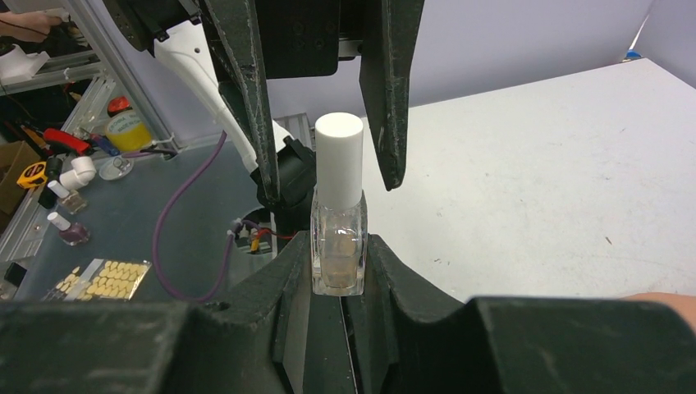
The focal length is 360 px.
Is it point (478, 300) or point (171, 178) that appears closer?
point (478, 300)

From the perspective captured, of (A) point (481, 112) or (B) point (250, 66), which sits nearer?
(B) point (250, 66)

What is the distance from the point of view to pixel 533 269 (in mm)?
476

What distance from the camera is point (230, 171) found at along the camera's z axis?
0.688 m

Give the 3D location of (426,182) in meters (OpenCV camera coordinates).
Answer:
(0.137, -0.024, 0.606)

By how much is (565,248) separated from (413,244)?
0.687 ft

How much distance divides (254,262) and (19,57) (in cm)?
112.1

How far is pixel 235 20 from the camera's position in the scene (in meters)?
0.120

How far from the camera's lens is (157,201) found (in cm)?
65.7

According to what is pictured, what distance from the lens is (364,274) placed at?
0.131 meters

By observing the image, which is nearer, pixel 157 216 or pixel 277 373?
pixel 277 373

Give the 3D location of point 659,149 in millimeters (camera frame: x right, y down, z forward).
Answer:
(525, -78, 588)

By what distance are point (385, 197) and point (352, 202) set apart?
47.9cm

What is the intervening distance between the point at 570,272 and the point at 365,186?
0.326 metres

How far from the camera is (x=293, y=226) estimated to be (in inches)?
21.50

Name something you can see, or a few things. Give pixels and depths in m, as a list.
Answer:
- white cap (338,157): 0.110 m
- polish bottle (338,247): 0.125 m

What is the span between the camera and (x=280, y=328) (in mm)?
70

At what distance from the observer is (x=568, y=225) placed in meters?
0.516
